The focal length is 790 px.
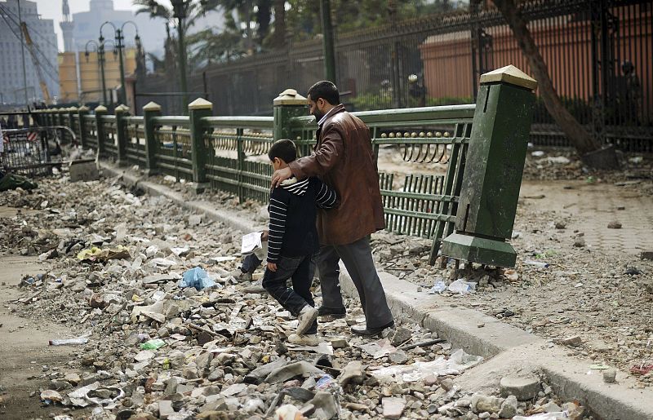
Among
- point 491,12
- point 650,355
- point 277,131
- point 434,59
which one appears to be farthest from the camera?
point 434,59

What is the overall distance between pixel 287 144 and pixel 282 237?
0.61 meters

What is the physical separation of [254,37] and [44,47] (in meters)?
16.6

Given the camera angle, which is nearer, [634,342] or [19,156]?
[634,342]

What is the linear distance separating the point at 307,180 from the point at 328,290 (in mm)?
1025

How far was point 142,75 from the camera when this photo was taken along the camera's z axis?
44094mm

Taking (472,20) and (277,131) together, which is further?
(472,20)

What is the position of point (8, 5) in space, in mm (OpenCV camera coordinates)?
(-11302, -7283, 28031)

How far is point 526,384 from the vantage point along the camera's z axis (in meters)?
4.01

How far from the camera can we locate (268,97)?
90.9 feet

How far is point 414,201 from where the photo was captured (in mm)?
6820

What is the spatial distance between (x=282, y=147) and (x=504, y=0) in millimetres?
9893

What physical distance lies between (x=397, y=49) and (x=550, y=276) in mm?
14476

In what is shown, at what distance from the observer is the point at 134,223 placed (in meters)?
11.2

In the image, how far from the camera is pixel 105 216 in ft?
39.3

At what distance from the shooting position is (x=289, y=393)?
4.20m

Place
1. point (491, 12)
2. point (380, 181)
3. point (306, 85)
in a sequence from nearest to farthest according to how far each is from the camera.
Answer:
1. point (380, 181)
2. point (491, 12)
3. point (306, 85)

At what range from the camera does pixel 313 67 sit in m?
24.3

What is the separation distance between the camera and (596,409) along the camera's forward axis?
12.1 feet

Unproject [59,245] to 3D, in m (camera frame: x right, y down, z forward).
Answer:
(-3.19, 0.42, 9.41)

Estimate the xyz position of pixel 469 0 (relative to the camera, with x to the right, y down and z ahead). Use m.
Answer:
(4.43, -6.48, 24.36)

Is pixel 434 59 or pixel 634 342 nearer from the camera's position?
pixel 634 342

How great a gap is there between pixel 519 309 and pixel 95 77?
217ft
